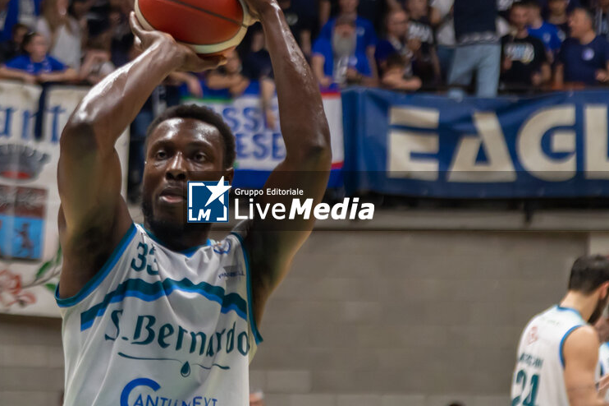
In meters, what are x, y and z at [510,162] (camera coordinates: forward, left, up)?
(18.85, -1.75, 0.35)

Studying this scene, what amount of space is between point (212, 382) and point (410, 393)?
13.9 metres

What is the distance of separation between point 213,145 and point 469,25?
14582mm

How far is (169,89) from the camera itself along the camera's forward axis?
60.7ft

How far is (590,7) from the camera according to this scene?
21.3 meters

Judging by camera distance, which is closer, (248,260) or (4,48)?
(248,260)

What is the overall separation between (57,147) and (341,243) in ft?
8.50

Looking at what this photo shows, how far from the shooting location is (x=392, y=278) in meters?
19.1

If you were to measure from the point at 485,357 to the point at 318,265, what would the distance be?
1.64m

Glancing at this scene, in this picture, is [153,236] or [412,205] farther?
[412,205]

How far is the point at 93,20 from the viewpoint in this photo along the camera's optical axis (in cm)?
2021

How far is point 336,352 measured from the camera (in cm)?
1906

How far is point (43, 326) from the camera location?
18.9m

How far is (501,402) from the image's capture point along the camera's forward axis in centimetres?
1909

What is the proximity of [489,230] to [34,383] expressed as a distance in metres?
4.14

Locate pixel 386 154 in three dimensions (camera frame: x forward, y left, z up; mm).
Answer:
(18733, -698, 406)

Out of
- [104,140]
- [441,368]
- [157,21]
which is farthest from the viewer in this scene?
[441,368]

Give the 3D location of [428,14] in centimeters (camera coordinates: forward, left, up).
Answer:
(2053, -115, 175)

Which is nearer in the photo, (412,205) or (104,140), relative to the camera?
(104,140)

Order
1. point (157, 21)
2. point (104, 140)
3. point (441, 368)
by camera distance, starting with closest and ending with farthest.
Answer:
point (104, 140) < point (157, 21) < point (441, 368)

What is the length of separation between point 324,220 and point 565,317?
8531mm

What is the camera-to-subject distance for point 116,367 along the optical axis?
5.04 metres

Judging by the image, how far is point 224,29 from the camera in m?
5.87
